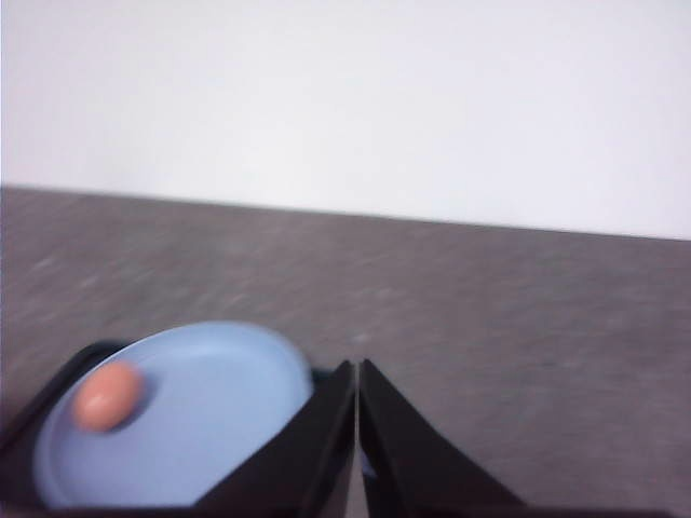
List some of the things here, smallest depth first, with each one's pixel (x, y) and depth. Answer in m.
- orange ball: [111, 394]; 0.389 m
- light blue plate: [217, 393]; 0.436 m

